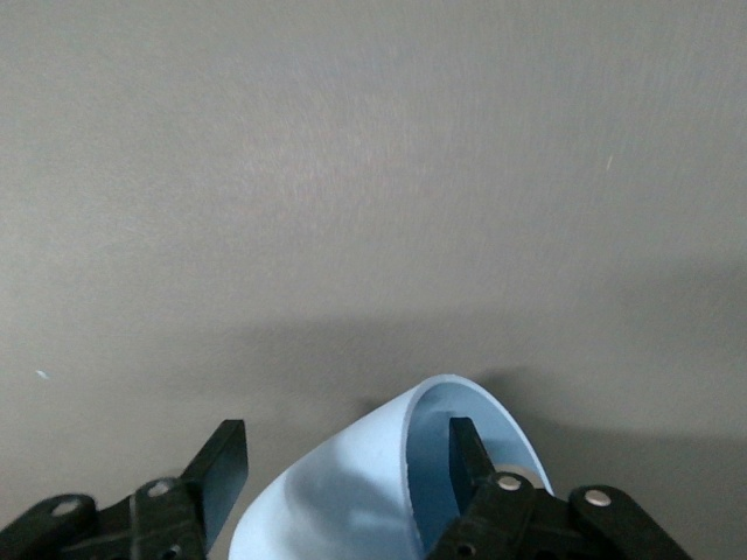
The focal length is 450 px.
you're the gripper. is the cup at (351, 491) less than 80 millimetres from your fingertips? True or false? true
